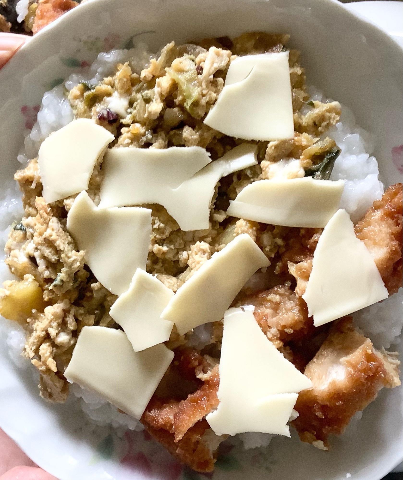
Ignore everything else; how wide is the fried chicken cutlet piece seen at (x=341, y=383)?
2.9 cm.
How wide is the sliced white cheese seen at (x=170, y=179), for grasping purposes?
3.3 cm.
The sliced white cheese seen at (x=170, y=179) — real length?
6.3 cm.
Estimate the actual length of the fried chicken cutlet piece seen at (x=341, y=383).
4.7 cm.
